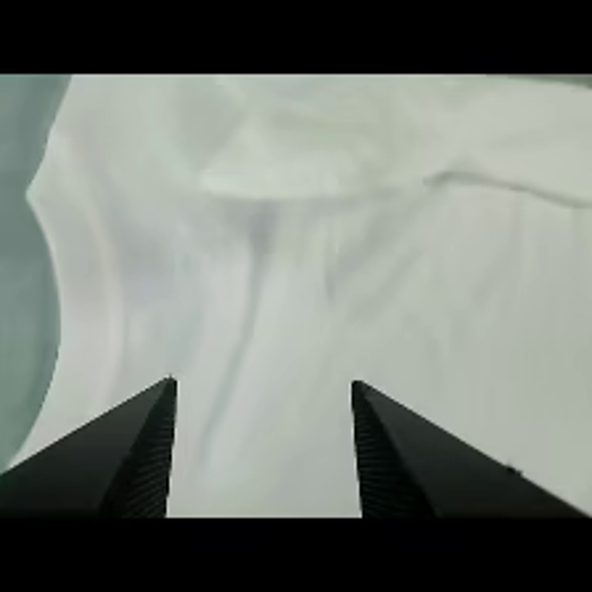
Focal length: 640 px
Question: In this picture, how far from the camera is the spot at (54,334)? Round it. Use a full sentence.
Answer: Looking through the camera, the spot at (54,334) is about 29 centimetres away.

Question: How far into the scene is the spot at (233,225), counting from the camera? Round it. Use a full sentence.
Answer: Relative to the camera, the spot at (233,225) sits at a depth of 33 centimetres.

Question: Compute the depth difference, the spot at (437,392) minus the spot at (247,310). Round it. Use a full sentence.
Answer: Depth-wise, the spot at (437,392) exceeds the spot at (247,310) by 9 centimetres.

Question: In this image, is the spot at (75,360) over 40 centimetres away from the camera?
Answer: No.

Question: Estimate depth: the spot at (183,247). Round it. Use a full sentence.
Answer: The depth of the spot at (183,247) is 32 centimetres.

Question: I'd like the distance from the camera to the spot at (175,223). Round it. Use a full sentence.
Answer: The camera is separated from the spot at (175,223) by 31 centimetres.

